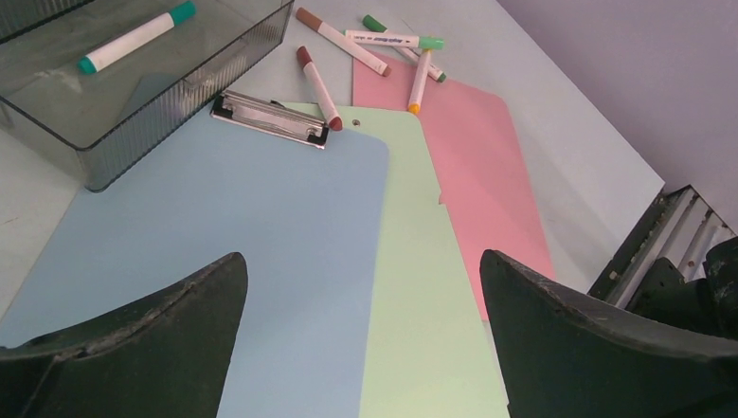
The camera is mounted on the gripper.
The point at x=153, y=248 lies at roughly 27 cm from the camera.
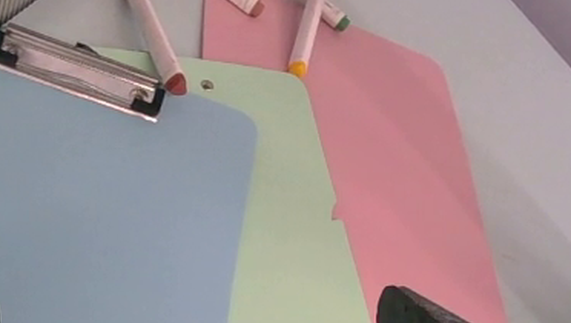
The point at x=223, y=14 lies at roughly 47 cm from the camera.
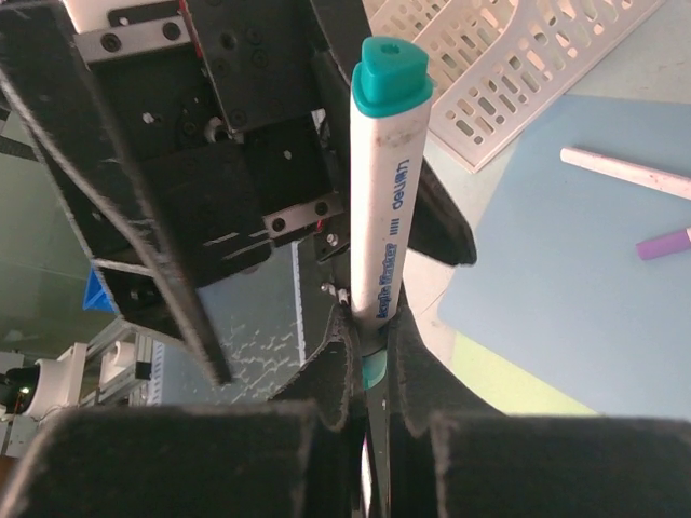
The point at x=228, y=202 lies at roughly 18 cm from the camera.
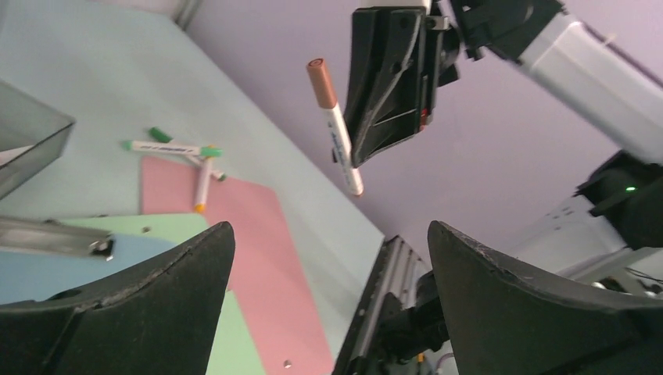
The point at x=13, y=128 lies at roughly 34 cm from the camera.
